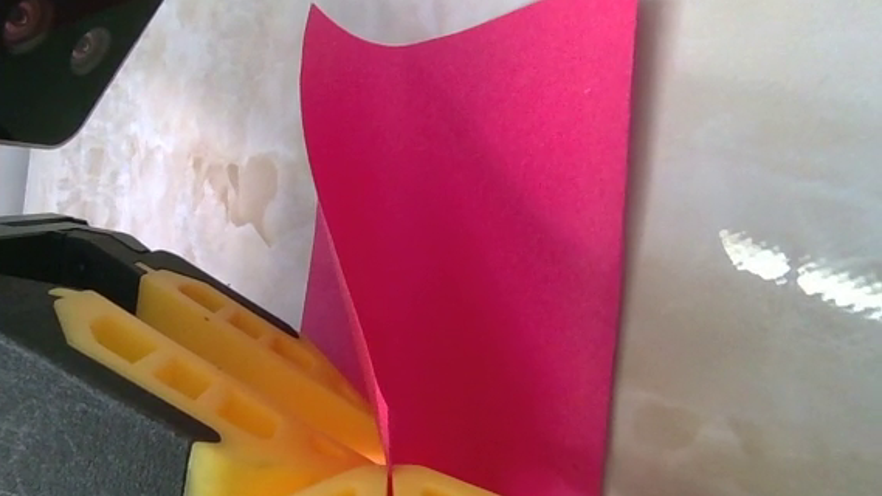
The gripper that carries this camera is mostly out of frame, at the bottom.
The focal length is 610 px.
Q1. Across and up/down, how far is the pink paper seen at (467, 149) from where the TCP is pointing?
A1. 0.6 inches to the right, 1.6 inches up.

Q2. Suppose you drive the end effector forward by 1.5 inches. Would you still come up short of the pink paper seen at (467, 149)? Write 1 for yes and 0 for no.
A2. 1

